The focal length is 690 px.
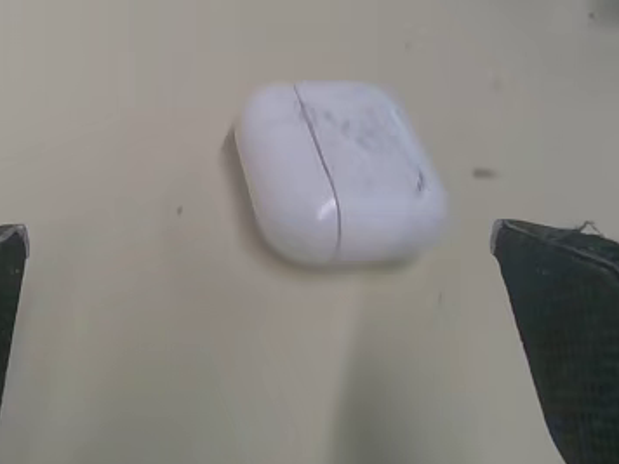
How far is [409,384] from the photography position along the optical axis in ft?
0.49

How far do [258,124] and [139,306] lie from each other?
54 millimetres

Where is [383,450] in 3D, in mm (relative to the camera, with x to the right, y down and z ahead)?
(14, 43, 141)

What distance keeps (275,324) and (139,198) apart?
47 millimetres

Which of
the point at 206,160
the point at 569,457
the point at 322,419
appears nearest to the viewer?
the point at 569,457

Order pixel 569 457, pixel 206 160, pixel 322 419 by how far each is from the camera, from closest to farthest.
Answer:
pixel 569 457 < pixel 322 419 < pixel 206 160

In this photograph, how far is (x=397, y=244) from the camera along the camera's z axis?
161 mm

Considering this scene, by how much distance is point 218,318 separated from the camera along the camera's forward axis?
0.15 meters

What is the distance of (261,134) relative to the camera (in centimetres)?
16.7

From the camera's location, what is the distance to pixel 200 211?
170 mm

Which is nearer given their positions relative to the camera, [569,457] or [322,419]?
[569,457]

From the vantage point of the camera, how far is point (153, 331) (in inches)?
5.70

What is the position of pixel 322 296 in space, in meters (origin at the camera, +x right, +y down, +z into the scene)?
(0.003, 0.015, 0.161)

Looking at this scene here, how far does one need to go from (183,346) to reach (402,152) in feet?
0.23

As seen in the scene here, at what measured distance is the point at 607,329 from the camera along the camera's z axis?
0.258 ft

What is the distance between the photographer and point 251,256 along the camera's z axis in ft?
0.54

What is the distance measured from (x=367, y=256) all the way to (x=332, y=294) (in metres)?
0.01

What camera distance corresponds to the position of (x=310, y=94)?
176 millimetres

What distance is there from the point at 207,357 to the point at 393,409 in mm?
40

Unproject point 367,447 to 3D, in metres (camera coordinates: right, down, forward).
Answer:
(0.011, 0.042, 0.140)

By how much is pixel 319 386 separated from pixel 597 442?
7.3 cm

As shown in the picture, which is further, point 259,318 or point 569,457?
point 259,318

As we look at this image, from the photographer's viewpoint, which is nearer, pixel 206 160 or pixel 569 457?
pixel 569 457
